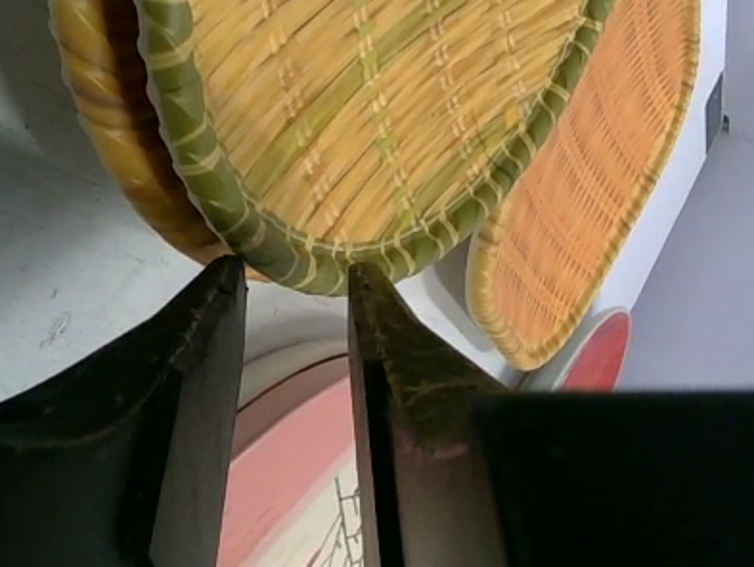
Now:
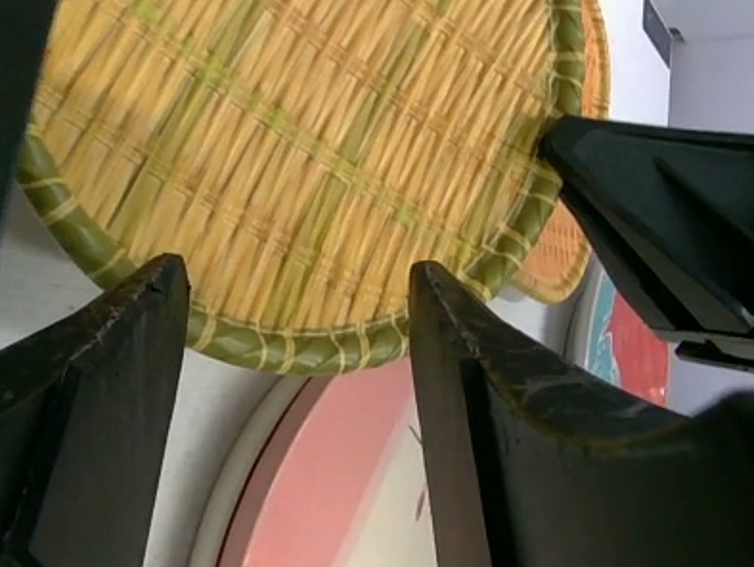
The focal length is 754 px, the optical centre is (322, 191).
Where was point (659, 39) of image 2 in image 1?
[711, 123]
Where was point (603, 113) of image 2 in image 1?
[649, 187]
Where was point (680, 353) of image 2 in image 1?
hidden
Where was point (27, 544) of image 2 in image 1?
on the gripper
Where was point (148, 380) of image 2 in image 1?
on the gripper
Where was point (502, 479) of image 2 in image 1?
on the gripper
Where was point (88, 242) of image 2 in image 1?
moved
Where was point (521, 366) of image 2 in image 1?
on the gripper
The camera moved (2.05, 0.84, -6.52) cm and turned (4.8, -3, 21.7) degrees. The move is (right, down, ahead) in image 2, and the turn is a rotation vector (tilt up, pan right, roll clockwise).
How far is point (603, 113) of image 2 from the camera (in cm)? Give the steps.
Same point in image 1: (649, 187)
Lens distortion: small
With the camera's turn undone = (649, 187) rotated by (-4.8, 3, -21.7) degrees = (681, 119)
Shift in x = 681 − 603 = 78 px
Pixels from centre = 681 − 322 = 359 px
Depth = (focal length × move right − pixels from centre × move ahead) ÷ shift = (754 × 2.05 − 359 × (-6.52)) ÷ 78 = (1545.7 − (-2340.68)) ÷ 78 = 3886.38 ÷ 78 = 49.8 cm
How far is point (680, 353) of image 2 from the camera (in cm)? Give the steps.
Same point in image 1: hidden, so can't triangulate
Depth ≈ 25.6 cm
